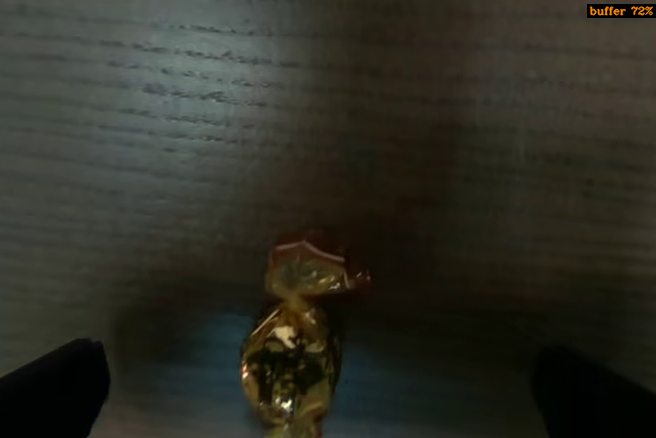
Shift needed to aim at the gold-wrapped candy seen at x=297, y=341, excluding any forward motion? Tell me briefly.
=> Just 6 millimetres to the left and 8 millimetres up.
